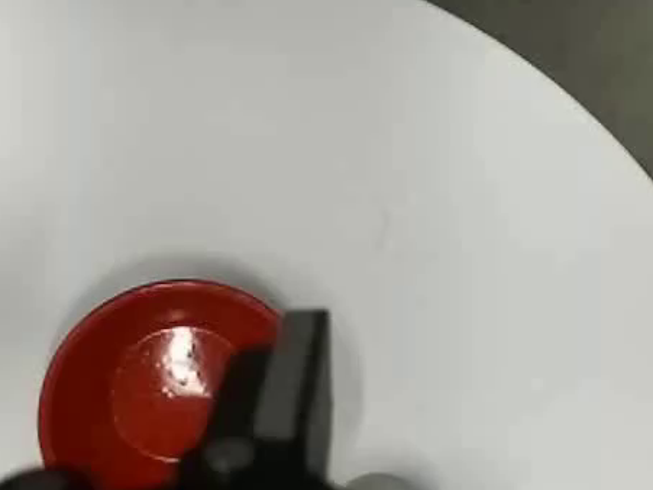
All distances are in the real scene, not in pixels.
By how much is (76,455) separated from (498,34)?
100.6cm

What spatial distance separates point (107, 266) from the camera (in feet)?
2.207

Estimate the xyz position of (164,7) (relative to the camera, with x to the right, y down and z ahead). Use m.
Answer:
(-0.099, -0.145, 0.660)

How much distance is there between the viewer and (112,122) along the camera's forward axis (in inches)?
26.14

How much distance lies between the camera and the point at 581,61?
4.910 ft

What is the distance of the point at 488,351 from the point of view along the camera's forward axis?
709 millimetres

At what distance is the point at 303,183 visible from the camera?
68.1cm

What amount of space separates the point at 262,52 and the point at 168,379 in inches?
8.42

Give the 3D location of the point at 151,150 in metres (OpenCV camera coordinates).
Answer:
(-0.107, -0.059, 0.668)

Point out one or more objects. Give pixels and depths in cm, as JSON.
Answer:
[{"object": "red bowl", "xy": [146, 380], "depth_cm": 68.1}]

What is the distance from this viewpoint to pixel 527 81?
690 mm

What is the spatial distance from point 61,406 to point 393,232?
0.752 ft

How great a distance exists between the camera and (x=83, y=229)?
66.9 cm

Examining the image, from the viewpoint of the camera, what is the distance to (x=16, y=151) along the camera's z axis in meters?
0.659

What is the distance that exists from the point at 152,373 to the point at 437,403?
0.187m
